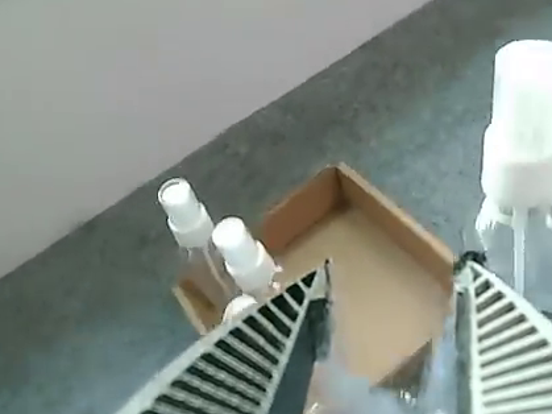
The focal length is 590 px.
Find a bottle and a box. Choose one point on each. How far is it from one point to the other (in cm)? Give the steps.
Bottle: at (252, 269), depth ≈ 31.2 cm
Box: at (393, 266), depth ≈ 42.9 cm
Difference in the image plane ≈ 8.5 cm
Depth difference = 42.9 − 31.2 = 11.7 cm
Straight-line distance = √(difference in the image plane² + depth difference²) = √(8.5² + 11.7²) = 14.5 cm
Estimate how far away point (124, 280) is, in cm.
48.7
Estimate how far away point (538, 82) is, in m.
0.147
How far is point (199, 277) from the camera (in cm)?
37.2
